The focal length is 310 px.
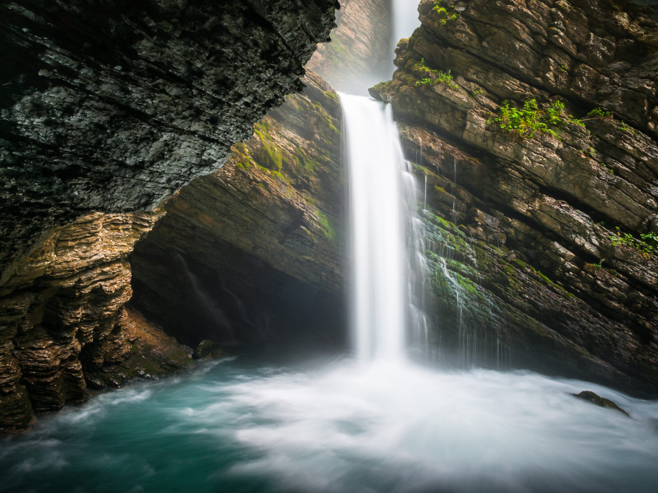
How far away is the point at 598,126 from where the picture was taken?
10.9 meters

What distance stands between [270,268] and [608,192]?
12033 mm

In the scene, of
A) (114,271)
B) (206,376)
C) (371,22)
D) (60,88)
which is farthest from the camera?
(371,22)

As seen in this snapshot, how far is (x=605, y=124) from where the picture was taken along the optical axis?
1080 cm

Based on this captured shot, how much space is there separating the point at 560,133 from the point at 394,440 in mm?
11444

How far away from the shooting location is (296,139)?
11.3 m

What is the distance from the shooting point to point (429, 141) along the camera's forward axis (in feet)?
40.6

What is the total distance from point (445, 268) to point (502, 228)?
2700mm

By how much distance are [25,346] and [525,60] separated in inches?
627

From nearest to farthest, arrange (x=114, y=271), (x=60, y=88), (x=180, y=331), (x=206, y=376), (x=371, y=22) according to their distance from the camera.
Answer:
(x=60, y=88), (x=114, y=271), (x=206, y=376), (x=180, y=331), (x=371, y=22)

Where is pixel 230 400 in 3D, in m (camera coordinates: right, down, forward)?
(-2.74, 4.27, 8.63)

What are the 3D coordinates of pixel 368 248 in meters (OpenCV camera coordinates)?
(1.49, 0.07, 11.89)

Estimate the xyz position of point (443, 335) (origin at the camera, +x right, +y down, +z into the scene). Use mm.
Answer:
(4414, 3448, 12070)

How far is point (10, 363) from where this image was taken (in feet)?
17.1

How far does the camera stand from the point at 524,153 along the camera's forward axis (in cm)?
1114

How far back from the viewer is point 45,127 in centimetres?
252

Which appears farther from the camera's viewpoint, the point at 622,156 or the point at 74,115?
the point at 622,156

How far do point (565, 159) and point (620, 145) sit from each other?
1.66 metres

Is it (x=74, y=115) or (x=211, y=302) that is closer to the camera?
(x=74, y=115)

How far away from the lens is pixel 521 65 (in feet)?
36.6

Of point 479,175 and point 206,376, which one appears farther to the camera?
point 479,175

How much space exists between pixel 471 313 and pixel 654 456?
17.5ft

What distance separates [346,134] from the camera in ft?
40.8
